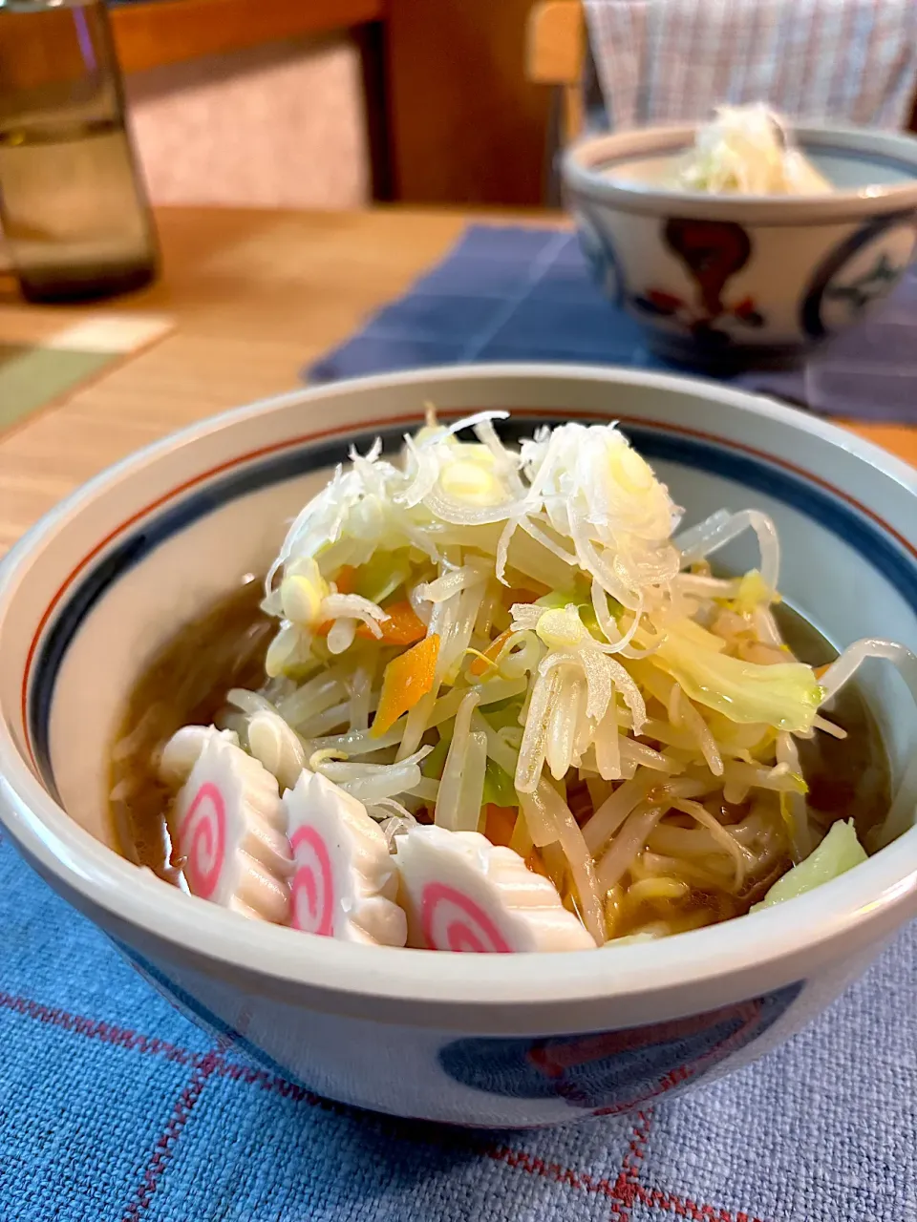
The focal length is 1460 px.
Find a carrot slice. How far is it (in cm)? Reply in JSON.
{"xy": [406, 684], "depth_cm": 29.2}
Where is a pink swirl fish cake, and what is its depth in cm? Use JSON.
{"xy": [479, 897], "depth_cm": 24.0}
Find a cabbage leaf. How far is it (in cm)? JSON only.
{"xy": [818, 865], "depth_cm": 26.8}
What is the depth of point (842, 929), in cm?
21.0
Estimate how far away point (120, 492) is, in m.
0.316
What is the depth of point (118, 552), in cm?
31.5
